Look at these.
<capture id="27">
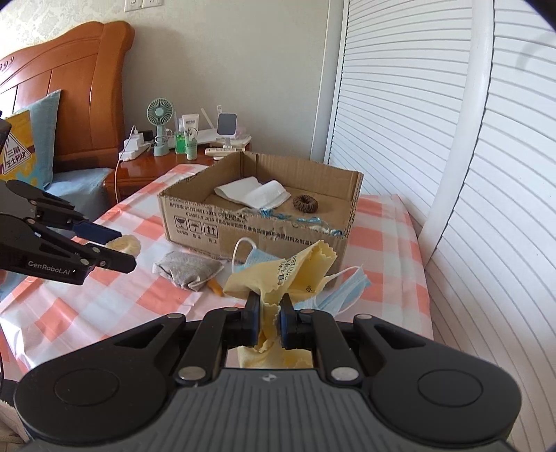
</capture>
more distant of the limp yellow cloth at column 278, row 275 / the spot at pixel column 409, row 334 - the limp yellow cloth at column 278, row 275
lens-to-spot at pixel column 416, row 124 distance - 18.3 inches
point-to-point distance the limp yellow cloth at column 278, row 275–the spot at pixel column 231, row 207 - 11.8 inches
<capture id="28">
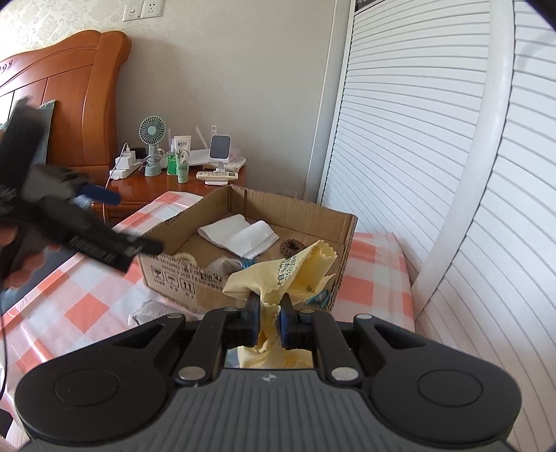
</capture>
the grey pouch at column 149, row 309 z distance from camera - 11.8 inches
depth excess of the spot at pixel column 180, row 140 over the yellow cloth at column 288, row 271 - 23.0 inches
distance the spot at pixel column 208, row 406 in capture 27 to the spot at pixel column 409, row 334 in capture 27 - 2.7 inches
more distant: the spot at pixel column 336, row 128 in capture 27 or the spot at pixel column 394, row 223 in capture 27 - the spot at pixel column 336, row 128 in capture 27
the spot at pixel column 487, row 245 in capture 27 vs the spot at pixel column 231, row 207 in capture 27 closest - the spot at pixel column 487, row 245 in capture 27
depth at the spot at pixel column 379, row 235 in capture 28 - 21.4 inches
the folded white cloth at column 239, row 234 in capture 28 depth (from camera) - 16.6 inches
